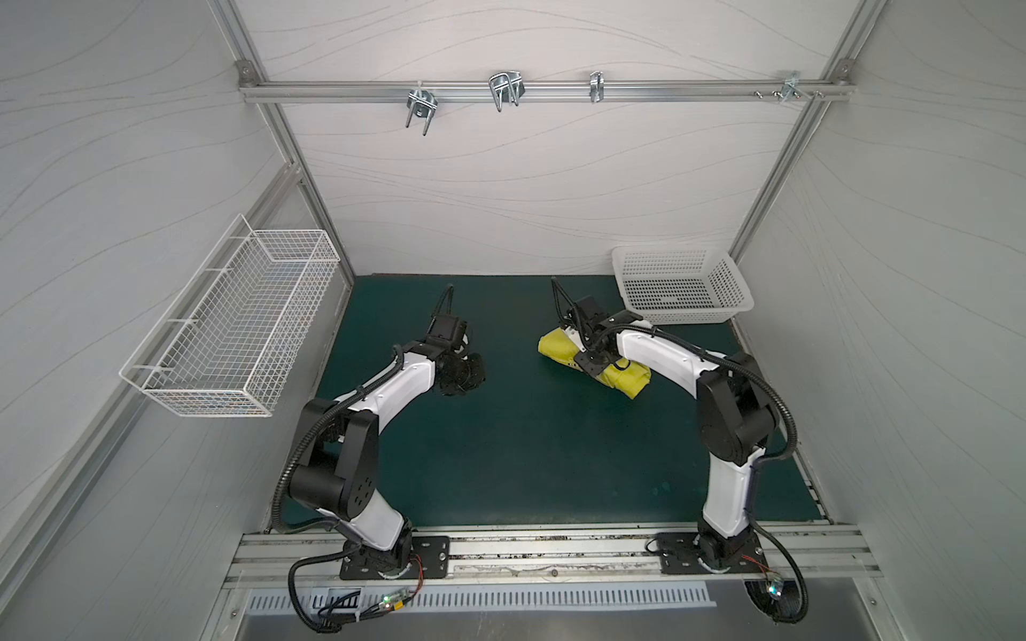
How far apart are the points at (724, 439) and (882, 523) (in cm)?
51.7
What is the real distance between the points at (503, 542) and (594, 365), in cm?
40.3
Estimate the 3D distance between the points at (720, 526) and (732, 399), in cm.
23.7
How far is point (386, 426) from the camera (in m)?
0.542
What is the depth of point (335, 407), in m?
0.487
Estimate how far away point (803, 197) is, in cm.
92.4
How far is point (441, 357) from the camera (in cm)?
67.3
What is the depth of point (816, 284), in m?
0.866
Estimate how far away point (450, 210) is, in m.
1.084
